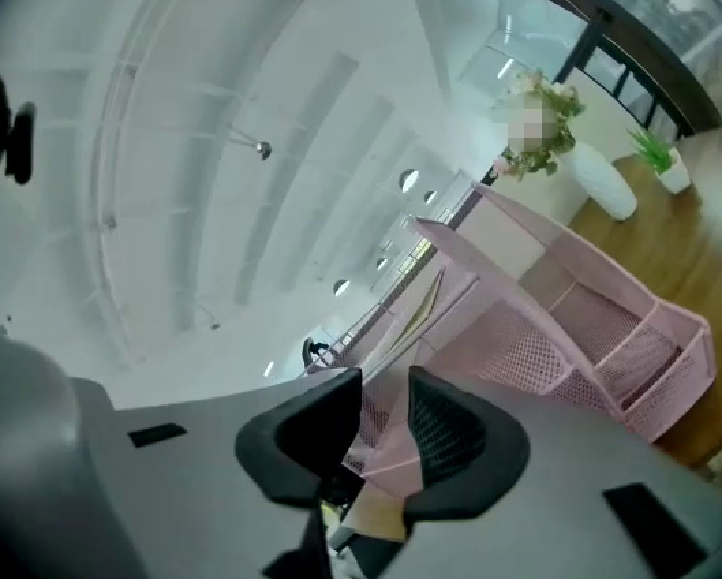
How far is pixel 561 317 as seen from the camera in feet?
0.94

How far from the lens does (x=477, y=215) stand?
1.779 ft

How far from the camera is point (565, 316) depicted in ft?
0.91

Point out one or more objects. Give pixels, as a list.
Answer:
- organizer [593, 314]

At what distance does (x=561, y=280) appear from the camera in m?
0.32

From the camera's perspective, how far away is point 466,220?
1.858 feet
